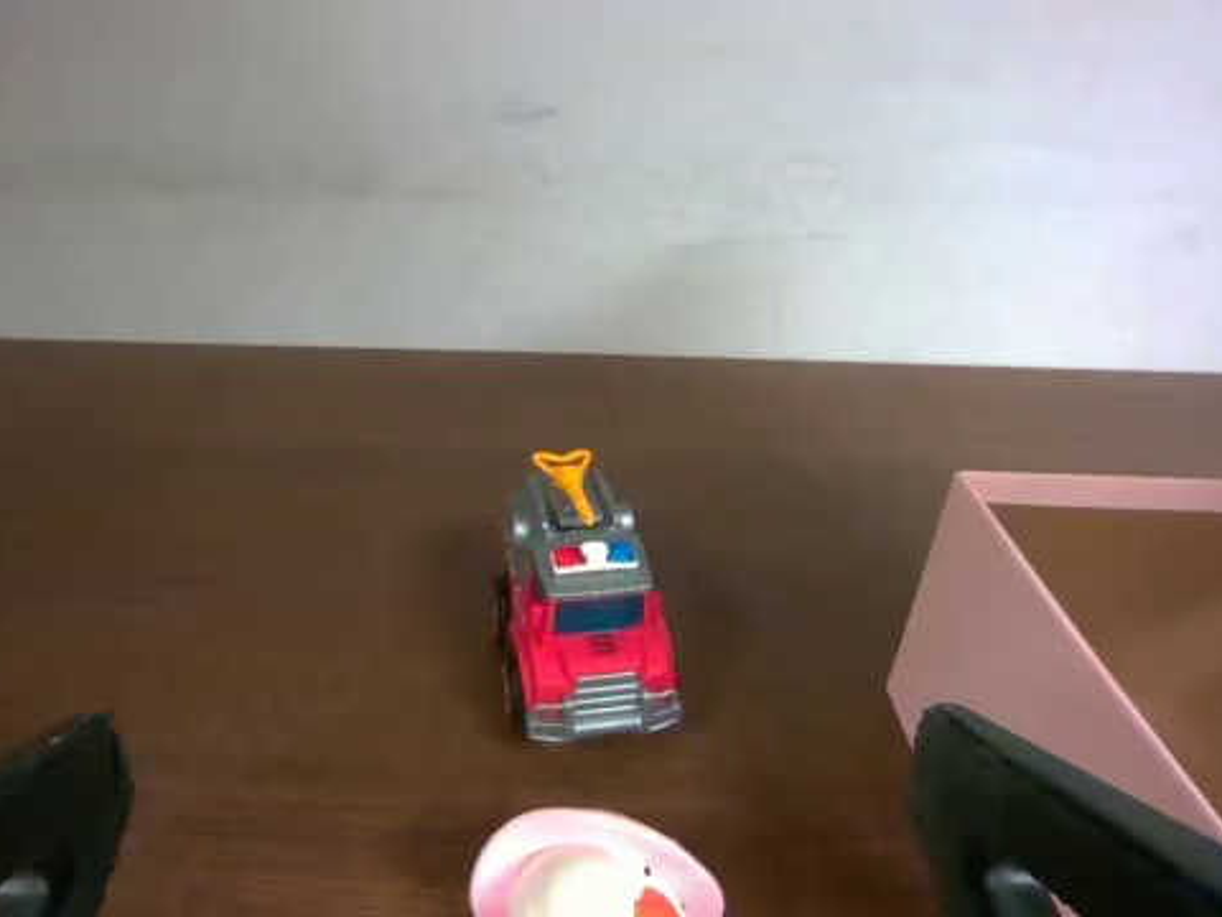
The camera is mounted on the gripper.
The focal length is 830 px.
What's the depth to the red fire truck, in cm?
29.8 centimetres

